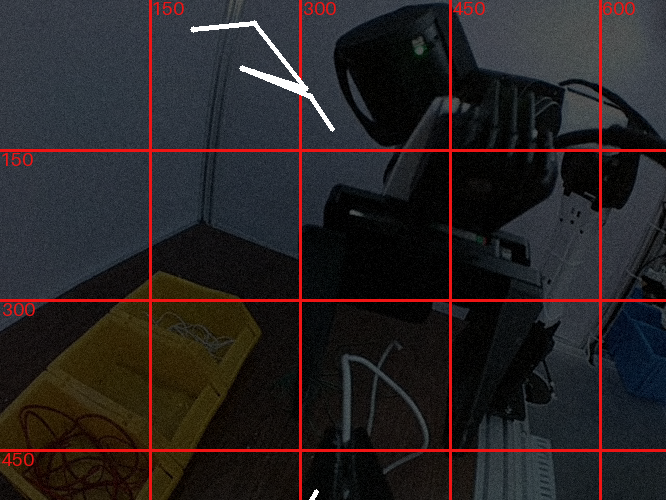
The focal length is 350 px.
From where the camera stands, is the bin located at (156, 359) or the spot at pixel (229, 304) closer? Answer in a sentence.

The bin located at (156, 359) is closer.

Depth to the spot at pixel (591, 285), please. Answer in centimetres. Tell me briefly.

Close to 62.4 centimetres.

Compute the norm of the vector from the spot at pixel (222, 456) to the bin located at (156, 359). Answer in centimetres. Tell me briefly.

Close to 14.3 centimetres.

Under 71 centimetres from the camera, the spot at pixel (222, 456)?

Yes

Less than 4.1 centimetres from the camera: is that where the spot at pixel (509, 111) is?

No

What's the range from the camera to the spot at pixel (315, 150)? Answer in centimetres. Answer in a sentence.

I'd estimate 72.7 centimetres.

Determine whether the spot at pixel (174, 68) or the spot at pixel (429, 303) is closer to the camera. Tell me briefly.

The spot at pixel (429, 303), I think.

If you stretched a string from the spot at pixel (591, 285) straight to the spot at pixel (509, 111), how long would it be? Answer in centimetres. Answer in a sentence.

I'd say 74.1 centimetres.

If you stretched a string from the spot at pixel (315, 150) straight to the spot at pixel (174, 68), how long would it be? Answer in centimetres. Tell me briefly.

Around 35.6 centimetres, point to point.

